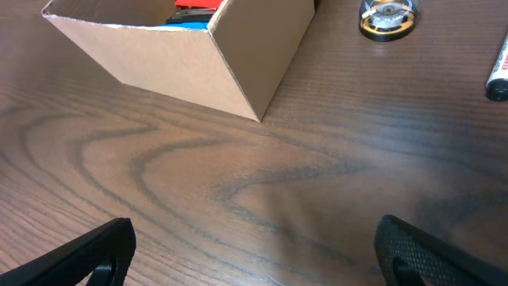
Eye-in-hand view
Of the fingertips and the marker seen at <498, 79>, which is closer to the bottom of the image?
the fingertips
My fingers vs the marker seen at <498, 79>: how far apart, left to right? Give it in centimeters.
15.8 centimetres to the right
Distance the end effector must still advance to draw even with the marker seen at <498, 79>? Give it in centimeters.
9.6 centimetres
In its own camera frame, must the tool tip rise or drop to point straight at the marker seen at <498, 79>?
up
